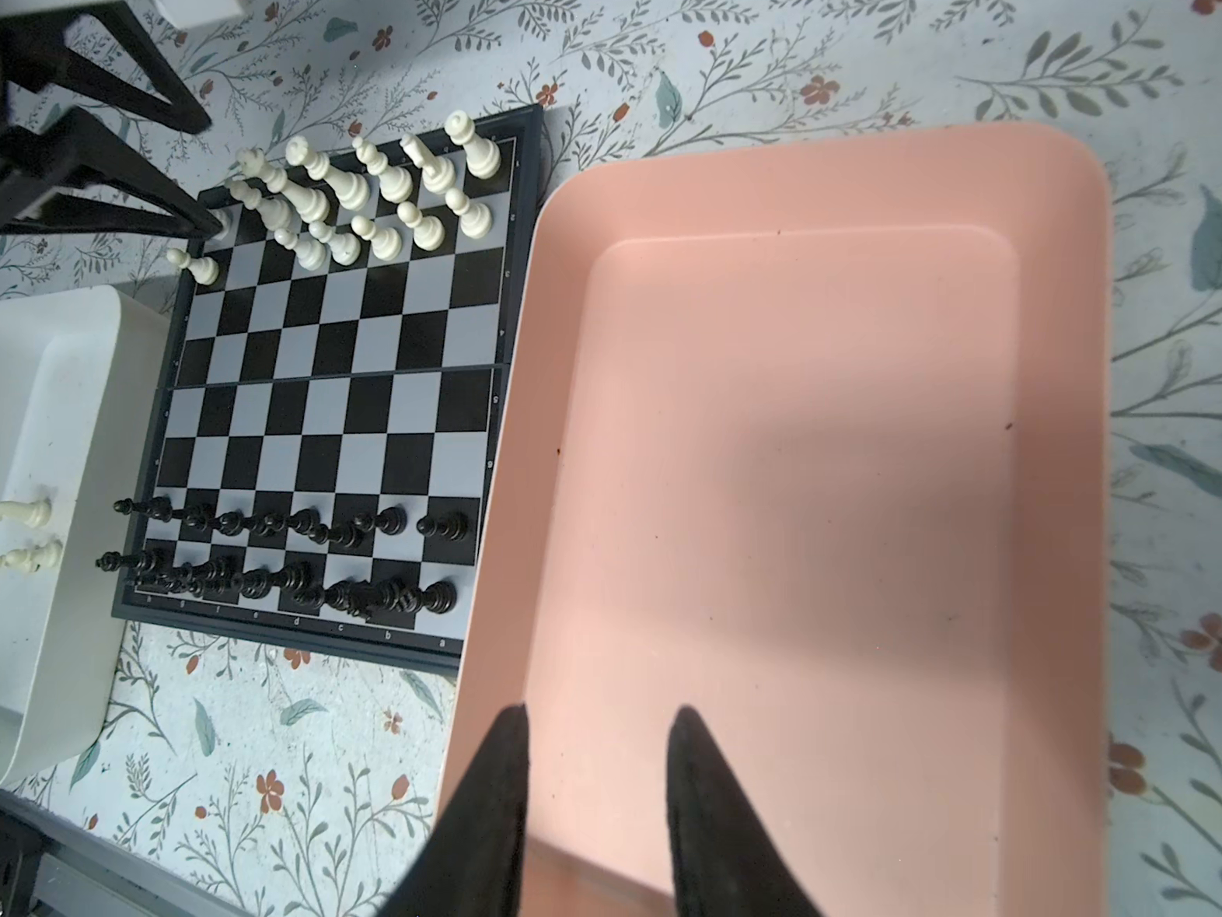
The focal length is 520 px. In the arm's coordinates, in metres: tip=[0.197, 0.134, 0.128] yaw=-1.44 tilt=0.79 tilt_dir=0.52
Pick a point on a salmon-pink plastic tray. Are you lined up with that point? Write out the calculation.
Salmon-pink plastic tray: at (794, 523)
Going straight down, the gripper lands at: (702, 655)
Error right in the picture ~ 0.037 m
Error up in the picture ~ 0.045 m
Picture right, in the arm's axes = (cos(yaw), sin(yaw)) = (cos(-1.44), sin(-1.44)) = (0.130, -0.991)
Picture up, in the arm's axes = (-sin(yaw), cos(yaw)) = (0.991, 0.130)
Move = error right * picture right + error up * picture up = 0.037 * (0.130, -0.991) + 0.045 * (0.991, 0.130) = (0.049, -0.031) m
New position = tip + move = (0.197, 0.134) + (0.049, -0.031) = (0.246, 0.103) m
Distance to move = sqrt(0.049**2 + (-0.031)**2) = 0.058 m
Lined up (within 0.02 m)? 0.058 >= 0.02, so no
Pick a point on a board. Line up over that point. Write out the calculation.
Board: at (333, 380)
Going straight down, the gripper lands at: (702, 655)
Error right in the picture ~ -0.178 m
Error up in the picture ~ 0.118 m
Picture right, in the arm's axes = (cos(yaw), sin(yaw)) = (cos(-1.44), sin(-1.44)) = (0.130, -0.991)
Picture up, in the arm's axes = (-sin(yaw), cos(yaw)) = (0.991, 0.130)
Move = error right * picture right + error up * picture up = -0.178 * (0.130, -0.991) + 0.118 * (0.991, 0.130) = (0.094, 0.192) m
New position = tip + move = (0.197, 0.134) + (0.094, 0.192) = (0.291, 0.326) m
Distance to move = sqrt(0.094**2 + 0.192**2) = 0.214 m
Lined up before moving (within 0.02 m)? 0.214 >= 0.02, so no
